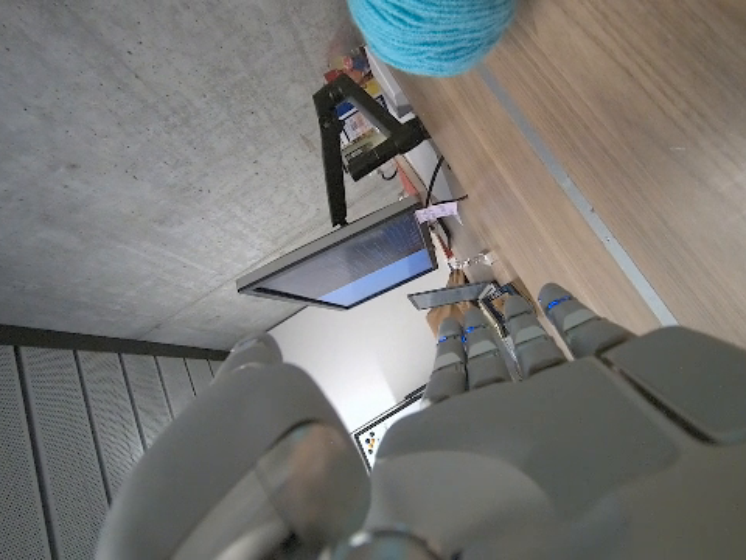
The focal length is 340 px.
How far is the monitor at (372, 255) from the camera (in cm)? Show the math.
Physical span: about 35.0 cm
Edges: (279, 298), (424, 232)
Span in pixels = sqrt((424 - 279)^2 + (298 - 232)^2) = 159 px
Distance = focal length * physical span / span in pixels = 340 * 35.0 / 159 = 74.8 cm
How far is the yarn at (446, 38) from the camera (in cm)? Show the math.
Physical span: about 8.4 cm
Edges: (366, 38), (499, 38)
Span in pixels = 499 - 366 = 133 px
Distance = focal length * physical span / span in pixels = 340 * 8.4 / 133 = 21.5 cm
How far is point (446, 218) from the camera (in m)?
1.094
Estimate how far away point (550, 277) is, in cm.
43.4
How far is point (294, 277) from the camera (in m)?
0.680
